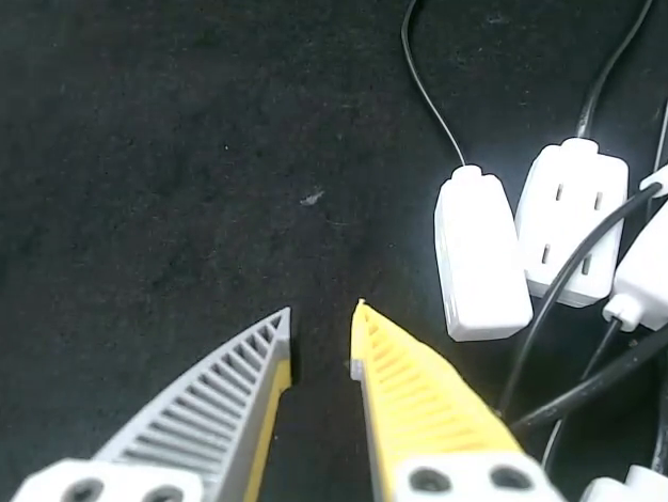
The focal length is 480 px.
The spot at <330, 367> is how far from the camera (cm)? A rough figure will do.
about 16 centimetres
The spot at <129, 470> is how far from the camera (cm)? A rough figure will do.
about 7 centimetres
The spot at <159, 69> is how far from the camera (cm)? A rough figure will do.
about 20 centimetres
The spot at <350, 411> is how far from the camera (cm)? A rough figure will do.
about 16 centimetres
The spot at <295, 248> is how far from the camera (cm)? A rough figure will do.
about 17 centimetres
